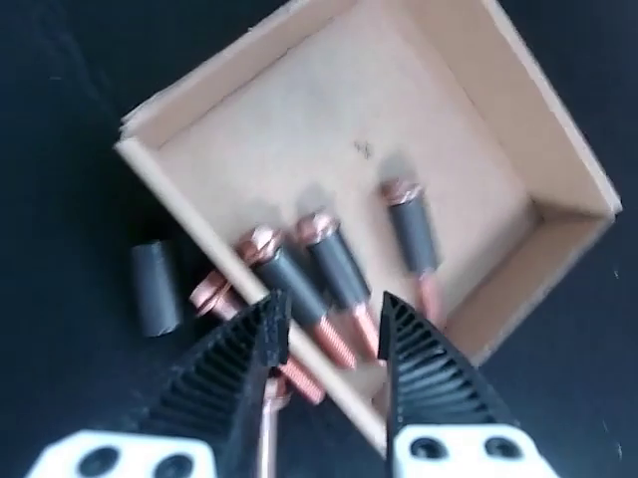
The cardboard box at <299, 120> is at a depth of 20.9 cm.
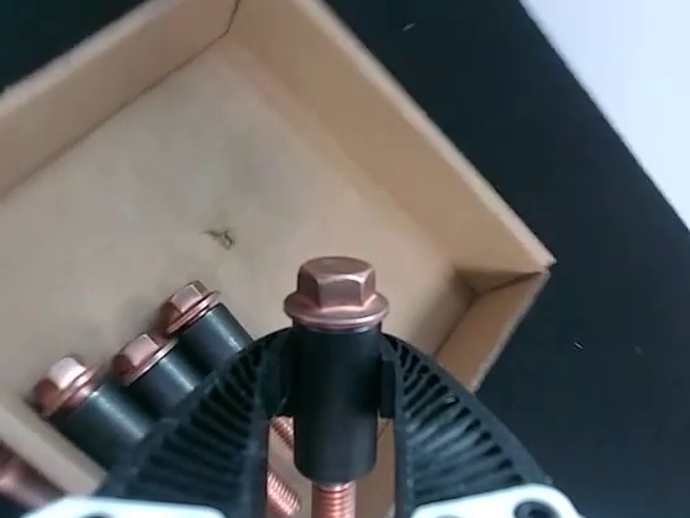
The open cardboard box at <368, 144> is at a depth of 23.2 cm.
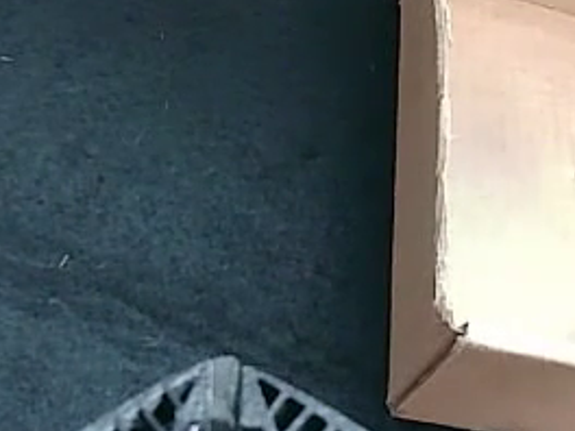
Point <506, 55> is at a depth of 40.1 cm.
